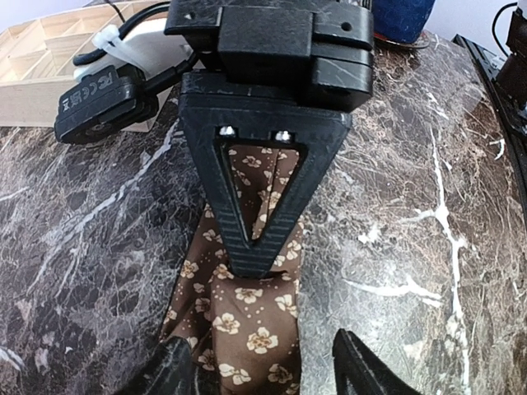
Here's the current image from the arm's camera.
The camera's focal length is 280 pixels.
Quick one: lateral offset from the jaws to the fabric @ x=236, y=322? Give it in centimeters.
Roughly 1 centimeter left for the fabric @ x=236, y=322.
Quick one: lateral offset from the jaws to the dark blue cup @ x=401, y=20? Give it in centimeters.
Roughly 18 centimeters right for the dark blue cup @ x=401, y=20.
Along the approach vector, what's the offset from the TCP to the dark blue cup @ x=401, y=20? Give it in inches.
Estimated 11 inches.
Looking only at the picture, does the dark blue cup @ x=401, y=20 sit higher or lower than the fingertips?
In the picture, the dark blue cup @ x=401, y=20 appears higher than the fingertips.
